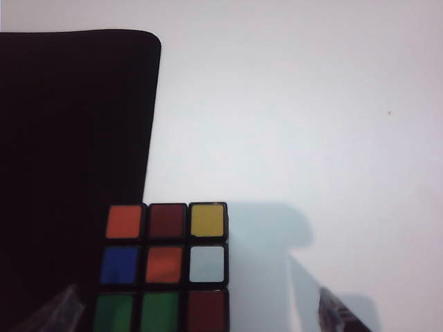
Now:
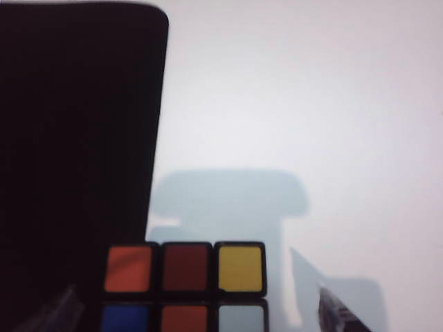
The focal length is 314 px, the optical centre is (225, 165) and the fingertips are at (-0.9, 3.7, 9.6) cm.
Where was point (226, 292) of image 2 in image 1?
[196, 237]
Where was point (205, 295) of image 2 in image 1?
[181, 239]
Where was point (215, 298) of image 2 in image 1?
[188, 240]
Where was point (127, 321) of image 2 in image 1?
[121, 259]
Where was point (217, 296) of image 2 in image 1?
[189, 239]
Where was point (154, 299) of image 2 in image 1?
[142, 243]
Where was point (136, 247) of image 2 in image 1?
[129, 207]
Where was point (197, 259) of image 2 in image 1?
[175, 215]
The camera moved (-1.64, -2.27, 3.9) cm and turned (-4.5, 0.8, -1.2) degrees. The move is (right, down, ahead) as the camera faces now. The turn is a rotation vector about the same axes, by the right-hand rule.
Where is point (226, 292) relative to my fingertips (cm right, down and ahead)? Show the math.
Same point in image 1: (196, 237)
Lens distortion: small
With the camera's turn undone = (196, 237) rotated by (4.5, -0.8, 1.2) degrees = (191, 211)
Shift in y = 211 - 292 = -81 px
Pixels from centre = 211 - 165 = 46 px
Depth = (focal length · move down - pixels from centre · move ahead) / shift = (314 · (-2.27) - 46 · 3.9) / (-81) = (-712.78 - 179.4) / (-81) = -892.18 / (-81) = 11.0 cm
Right of the camera = (x - centre x) · depth / focal length = (226 - 225) · 11.0 / 314 = 0.0 cm
Down from the camera = (y - centre y) · depth / focal length = (292 - 165) · 11.0 / 314 = 4.4 cm
From the fingertips = (right, down, depth) - fingertips = (0.0, 4.4, 11.0) - (-0.9, 3.7, 9.6) = (0.9, 0.7, 1.4) cm
Would the fingertips close on that exact spot? maybe
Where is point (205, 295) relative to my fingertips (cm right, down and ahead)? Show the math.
Same point in image 1: (181, 239)
Lens distortion: small
With the camera's turn undone = (181, 239) rotated by (4.5, -0.8, 1.2) degrees = (176, 213)
Shift in y = 213 - 295 = -82 px
Pixels from centre = 213 - 165 = 48 px
Depth = (focal length · move down - pixels from centre · move ahead) / shift = (314 · (-2.27) - 48 · 3.9) / (-82) = (-712.78 - 187.2) / (-82) = -899.98 / (-82) = 11.0 cm
Right of the camera = (x - centre x) · depth / focal length = (205 - 225) · 11.0 / 314 = -0.7 cm
Down from the camera = (y - centre y) · depth / focal length = (295 - 165) · 11.0 / 314 = 4.6 cm
From the fingertips = (right, down, depth) - fingertips = (-0.7, 4.6, 11.0) - (-0.9, 3.7, 9.6) = (0.2, 0.9, 1.4) cm
Would the fingertips close on that exact spot? maybe
